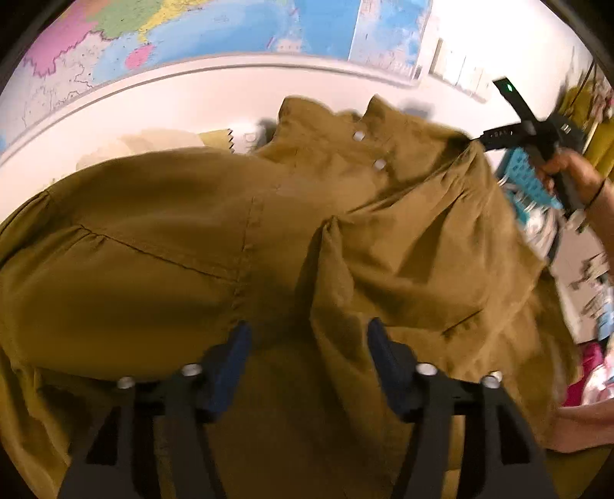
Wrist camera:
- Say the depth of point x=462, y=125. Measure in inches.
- Around 16 in.
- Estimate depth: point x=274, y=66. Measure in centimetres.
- That's 21 cm.
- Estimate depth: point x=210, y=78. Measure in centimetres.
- Point x=210, y=78 sits about 19 cm away.
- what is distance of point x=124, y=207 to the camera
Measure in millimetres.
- Close to 118 mm.
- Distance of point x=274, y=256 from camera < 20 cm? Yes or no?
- Yes
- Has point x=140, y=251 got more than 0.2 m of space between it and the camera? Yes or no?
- No
